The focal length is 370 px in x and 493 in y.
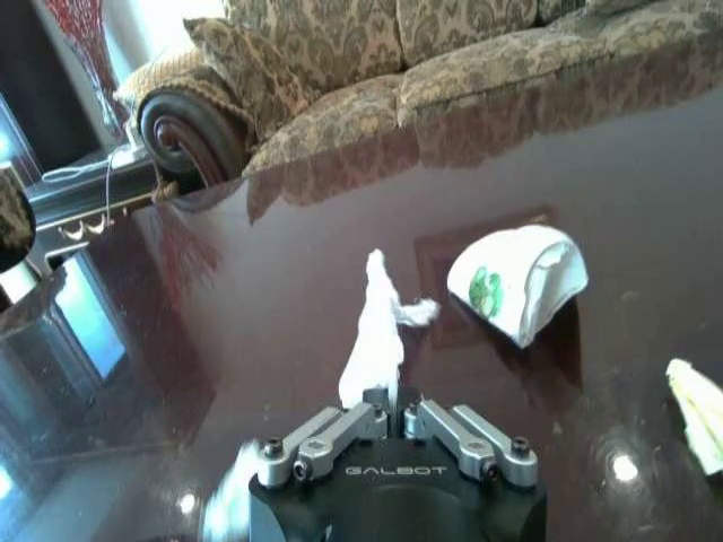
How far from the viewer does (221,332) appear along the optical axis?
0.383 metres

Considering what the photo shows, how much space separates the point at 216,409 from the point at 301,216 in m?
0.290

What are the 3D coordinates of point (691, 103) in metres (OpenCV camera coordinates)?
(0.419, -0.169, 0.470)

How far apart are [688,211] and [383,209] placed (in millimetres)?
311

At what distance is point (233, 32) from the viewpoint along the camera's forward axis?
123.1 centimetres

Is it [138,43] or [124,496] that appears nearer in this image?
[124,496]

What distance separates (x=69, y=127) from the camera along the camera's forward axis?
205.1 centimetres

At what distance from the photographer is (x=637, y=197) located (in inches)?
14.08

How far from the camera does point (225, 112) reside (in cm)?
120.3

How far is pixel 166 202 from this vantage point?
799 mm

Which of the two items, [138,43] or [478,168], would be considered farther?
[138,43]

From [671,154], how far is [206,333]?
0.523 meters

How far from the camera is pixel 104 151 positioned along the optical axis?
171.5 cm

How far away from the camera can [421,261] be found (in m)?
0.378

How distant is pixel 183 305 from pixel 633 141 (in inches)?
22.34

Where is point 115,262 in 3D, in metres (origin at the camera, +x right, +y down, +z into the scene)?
(-0.431, -0.020, 0.625)

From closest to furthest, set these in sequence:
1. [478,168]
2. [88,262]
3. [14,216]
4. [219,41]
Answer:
[478,168] < [88,262] < [14,216] < [219,41]

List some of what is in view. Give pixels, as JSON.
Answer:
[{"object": "pale scrap", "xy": [699, 412]}]
